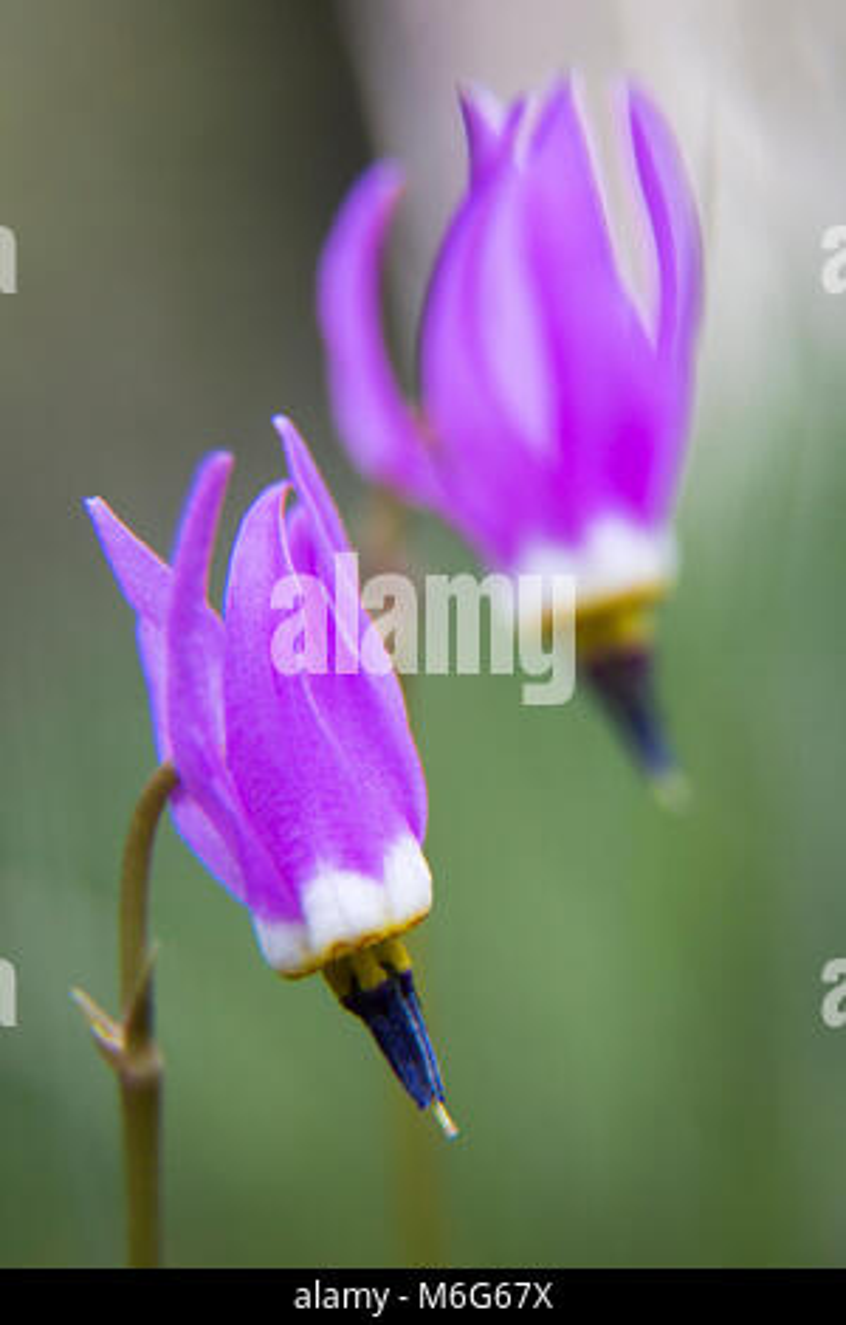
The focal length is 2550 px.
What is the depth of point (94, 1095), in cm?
14.6
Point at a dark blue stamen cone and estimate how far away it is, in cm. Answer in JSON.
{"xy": [399, 1033], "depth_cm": 8.8}
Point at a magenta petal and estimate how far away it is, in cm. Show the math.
Pixel: (207, 680)
Edge pixels: (201, 466), (246, 895)
Size in pixels = √((246 - 201)² + (895 - 466)²) = 431 px
Physical size ≈ 1.4 cm
Depth = focal length · physical size / size in pixels = 2550 · 1.4 / 431 = 8.3 cm
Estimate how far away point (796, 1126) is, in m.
0.149
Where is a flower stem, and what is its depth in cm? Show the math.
Pixel: (136, 1030)
Edge pixels: (136, 1267), (164, 765)
Size in pixels = √((164 - 136)² + (1267 - 765)²) = 503 px
Physical size ≈ 1.7 cm
Depth = focal length · physical size / size in pixels = 2550 · 1.7 / 503 = 8.6 cm
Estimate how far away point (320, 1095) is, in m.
0.161
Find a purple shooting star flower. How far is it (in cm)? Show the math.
Pixel: (534, 370)
Edge pixels: (477, 94), (658, 776)
Size in pixels = √((658 - 477)² + (776 - 94)²) = 706 px
Physical size ≈ 3.0 cm
Depth = focal length · physical size / size in pixels = 2550 · 3.0 / 706 = 10.8 cm
